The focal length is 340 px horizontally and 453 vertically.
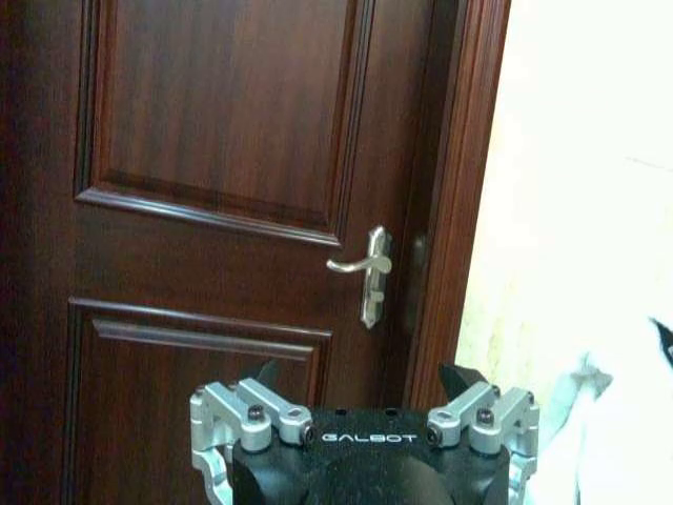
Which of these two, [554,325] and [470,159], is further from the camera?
[554,325]

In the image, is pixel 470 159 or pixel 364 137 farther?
pixel 364 137

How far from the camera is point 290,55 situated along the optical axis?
2.076ft

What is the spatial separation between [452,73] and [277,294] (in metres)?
0.444

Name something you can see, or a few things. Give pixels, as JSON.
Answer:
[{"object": "towel", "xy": [619, 431]}]

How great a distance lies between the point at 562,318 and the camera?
2.215 feet

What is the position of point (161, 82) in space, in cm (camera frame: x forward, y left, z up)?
(60.0, 32.2, 22.8)

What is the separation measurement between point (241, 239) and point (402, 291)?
32.5 cm

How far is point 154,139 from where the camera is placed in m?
0.607

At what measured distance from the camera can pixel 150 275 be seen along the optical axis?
63.2 cm

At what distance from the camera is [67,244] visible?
0.601 meters

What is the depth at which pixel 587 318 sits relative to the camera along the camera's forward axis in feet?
2.248

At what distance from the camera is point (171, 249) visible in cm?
63.3

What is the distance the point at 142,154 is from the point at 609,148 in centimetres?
86.5

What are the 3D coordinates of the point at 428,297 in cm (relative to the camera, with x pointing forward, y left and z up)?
(61.4, -15.1, -5.6)

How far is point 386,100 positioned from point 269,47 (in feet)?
0.759

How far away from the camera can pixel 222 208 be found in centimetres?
64.1
